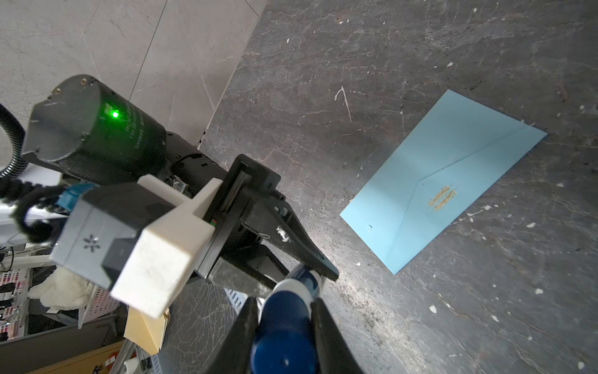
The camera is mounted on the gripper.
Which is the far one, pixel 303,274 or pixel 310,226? I'd go with pixel 310,226.
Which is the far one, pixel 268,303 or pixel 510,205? I'd go with pixel 510,205.
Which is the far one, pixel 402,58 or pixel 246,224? I'd go with pixel 402,58.
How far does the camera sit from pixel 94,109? It's roughly 12.1 centimeters from the lens.
